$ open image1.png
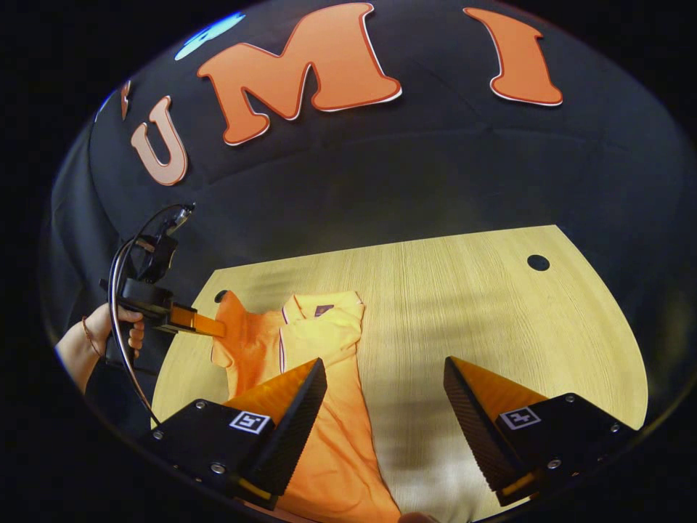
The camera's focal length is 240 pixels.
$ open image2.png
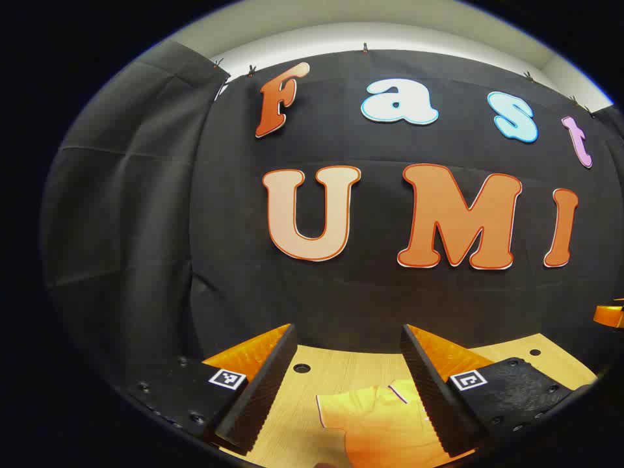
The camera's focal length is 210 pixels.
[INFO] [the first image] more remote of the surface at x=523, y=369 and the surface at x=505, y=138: The surface at x=505, y=138
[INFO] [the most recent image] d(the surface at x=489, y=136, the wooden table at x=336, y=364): 0.95 m
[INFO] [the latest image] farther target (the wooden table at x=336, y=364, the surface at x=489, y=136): The wooden table at x=336, y=364
